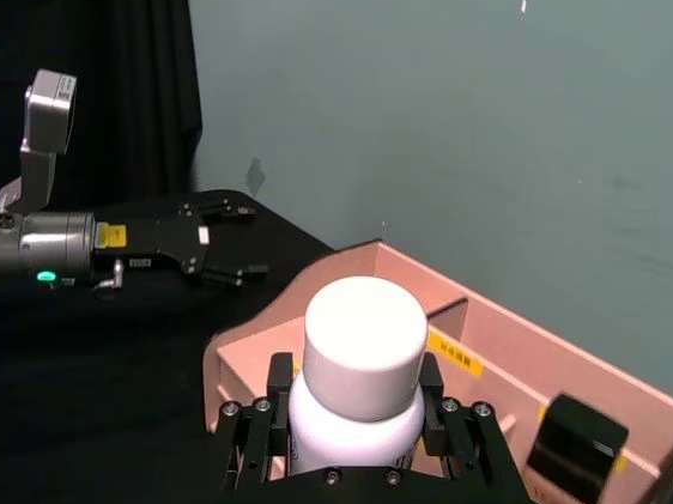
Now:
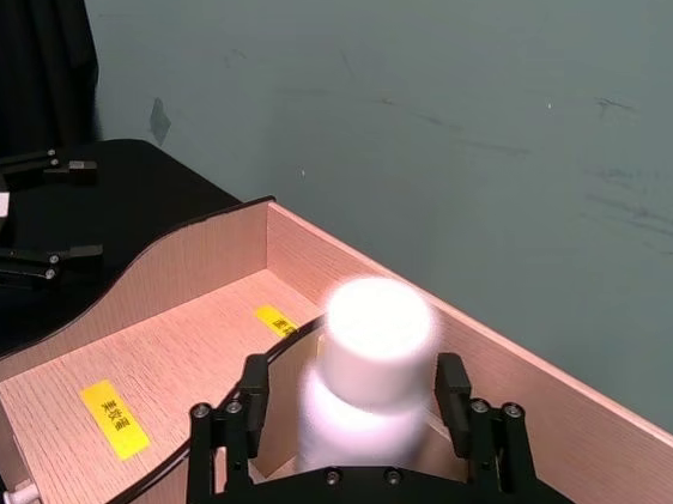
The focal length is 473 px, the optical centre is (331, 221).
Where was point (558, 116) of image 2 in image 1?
[587, 190]
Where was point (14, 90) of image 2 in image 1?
[137, 147]
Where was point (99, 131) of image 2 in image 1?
[195, 181]
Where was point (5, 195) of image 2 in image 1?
[205, 229]
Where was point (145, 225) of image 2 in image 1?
[254, 260]
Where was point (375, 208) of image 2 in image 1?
[443, 253]
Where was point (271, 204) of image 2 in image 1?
[379, 244]
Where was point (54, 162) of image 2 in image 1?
[228, 208]
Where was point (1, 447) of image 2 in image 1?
[210, 394]
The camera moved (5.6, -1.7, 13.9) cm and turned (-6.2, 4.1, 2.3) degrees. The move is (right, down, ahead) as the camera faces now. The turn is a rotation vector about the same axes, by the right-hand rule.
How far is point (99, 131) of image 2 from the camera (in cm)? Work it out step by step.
In image 1: (195, 181)
Lens distortion: small
Corrected for the turn = (195, 181) rotated by (6.2, -4.1, -2.3) degrees = (153, 134)
Parallax in x = 153 − 99 = 54 px
Pixels from centre = 153 − 331 = -178 px
Depth = (focal length × move right − pixels from centre × move ahead) ÷ parallax = (473 × 5.6 − (-178) × 13.9) ÷ 54 = (2648.8 − (-2474.2)) ÷ 54 = 5123 ÷ 54 = 94.9 cm
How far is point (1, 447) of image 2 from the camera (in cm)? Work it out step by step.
In image 1: (210, 394)
Lens distortion: small
Corrected for the turn = (210, 394) rotated by (6.2, -4.1, -2.3) degrees = (184, 346)
Parallax in x = 184 − 1 = 183 px
Pixels from centre = 184 − 331 = -147 px
Depth = (focal length × move right − pixels from centre × move ahead) ÷ parallax = (473 × 5.6 − (-147) × 13.9) ÷ 183 = (2648.8 − (-2043.3)) ÷ 183 = 4692.1 ÷ 183 = 25.6 cm
